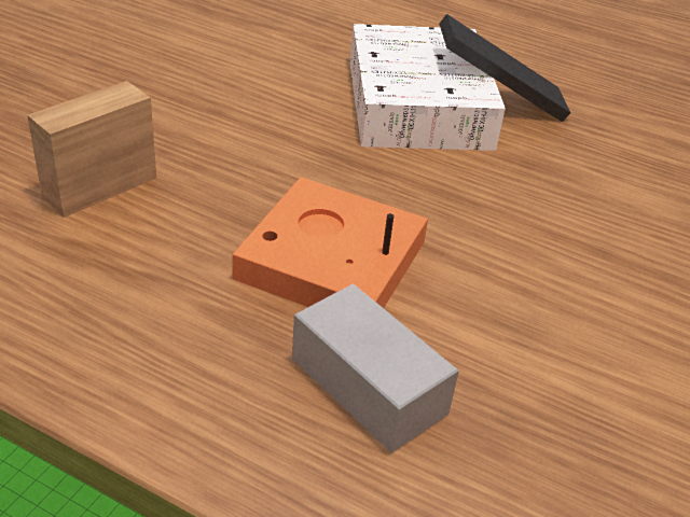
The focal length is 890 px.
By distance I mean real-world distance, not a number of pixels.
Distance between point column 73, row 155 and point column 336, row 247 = 17.8 centimetres
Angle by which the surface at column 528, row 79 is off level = 30°
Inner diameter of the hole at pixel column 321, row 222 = 3.0 centimetres
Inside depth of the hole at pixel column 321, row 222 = 0.4 centimetres
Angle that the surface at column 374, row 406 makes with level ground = 90°
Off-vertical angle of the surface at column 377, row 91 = 90°
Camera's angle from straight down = 50°
